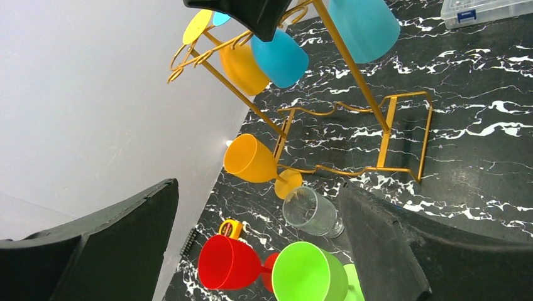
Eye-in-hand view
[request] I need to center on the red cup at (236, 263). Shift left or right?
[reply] Left
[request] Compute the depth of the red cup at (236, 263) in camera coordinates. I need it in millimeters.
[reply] 410 mm
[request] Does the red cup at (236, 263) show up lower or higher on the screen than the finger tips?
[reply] Lower
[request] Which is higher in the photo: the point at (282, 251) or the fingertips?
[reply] The fingertips
